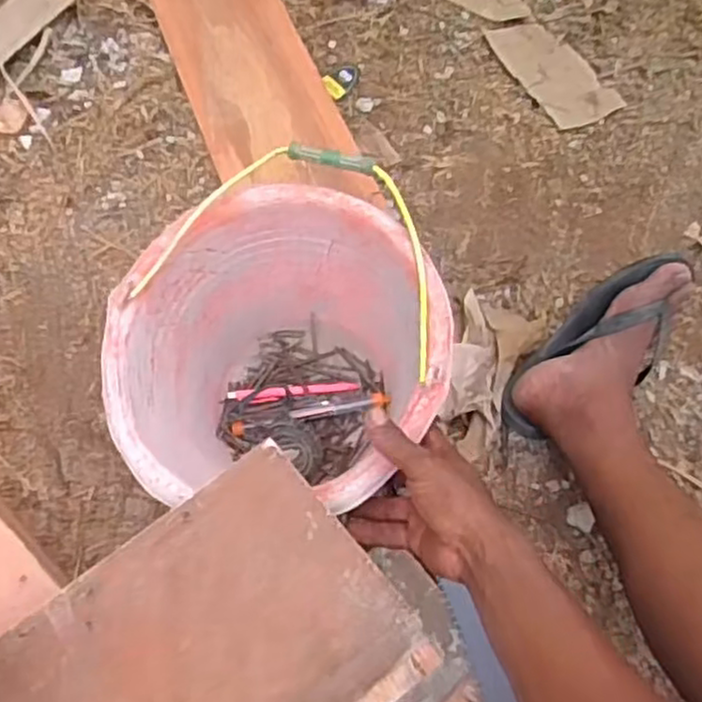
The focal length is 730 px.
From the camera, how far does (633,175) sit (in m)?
1.049

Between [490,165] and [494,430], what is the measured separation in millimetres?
425

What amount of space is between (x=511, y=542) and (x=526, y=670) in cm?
7.7

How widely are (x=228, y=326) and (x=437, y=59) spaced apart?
635 millimetres

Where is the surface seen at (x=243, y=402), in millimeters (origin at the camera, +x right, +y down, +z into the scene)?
(-114, 54, 770)

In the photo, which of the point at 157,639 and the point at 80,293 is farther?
the point at 80,293

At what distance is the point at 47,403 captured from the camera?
0.810 metres

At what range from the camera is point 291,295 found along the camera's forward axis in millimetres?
792

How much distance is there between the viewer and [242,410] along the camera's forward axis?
2.526 ft

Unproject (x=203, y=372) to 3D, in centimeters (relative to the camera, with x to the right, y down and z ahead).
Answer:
(-15.4, 2.2, 75.8)

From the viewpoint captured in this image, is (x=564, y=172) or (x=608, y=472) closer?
(x=608, y=472)

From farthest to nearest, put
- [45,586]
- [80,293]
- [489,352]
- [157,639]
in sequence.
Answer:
[80,293] > [489,352] > [45,586] > [157,639]

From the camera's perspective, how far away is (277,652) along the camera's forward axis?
19.98 inches

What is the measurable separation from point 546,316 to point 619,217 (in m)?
0.222

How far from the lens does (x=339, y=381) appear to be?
79.7cm

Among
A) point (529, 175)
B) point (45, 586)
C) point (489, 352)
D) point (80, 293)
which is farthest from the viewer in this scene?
point (529, 175)

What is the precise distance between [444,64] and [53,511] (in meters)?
0.865

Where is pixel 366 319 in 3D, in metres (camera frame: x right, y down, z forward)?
(0.017, -0.035, 0.804)

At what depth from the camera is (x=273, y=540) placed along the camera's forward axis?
53.2 cm

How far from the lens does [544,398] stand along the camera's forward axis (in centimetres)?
76.5

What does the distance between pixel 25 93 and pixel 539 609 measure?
3.197 feet

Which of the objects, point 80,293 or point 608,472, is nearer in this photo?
point 608,472

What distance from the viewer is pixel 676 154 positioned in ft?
3.560
